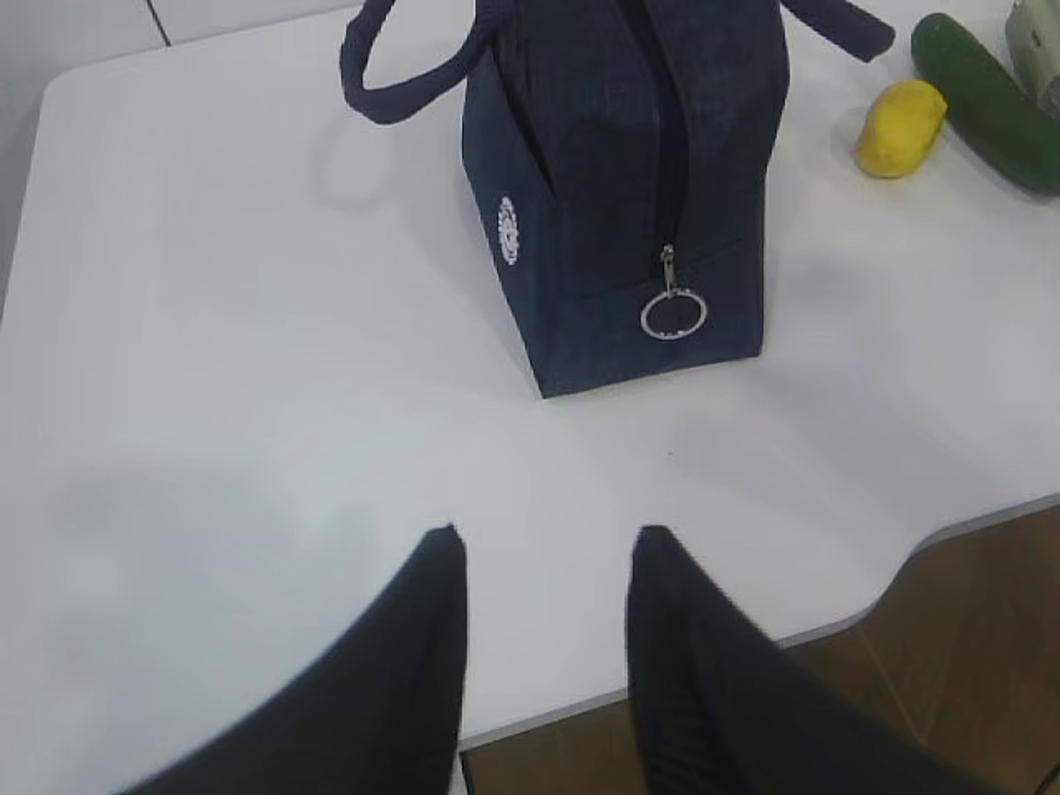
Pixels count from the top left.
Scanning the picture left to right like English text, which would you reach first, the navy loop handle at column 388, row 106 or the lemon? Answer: the navy loop handle
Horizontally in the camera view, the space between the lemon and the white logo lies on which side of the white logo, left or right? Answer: right
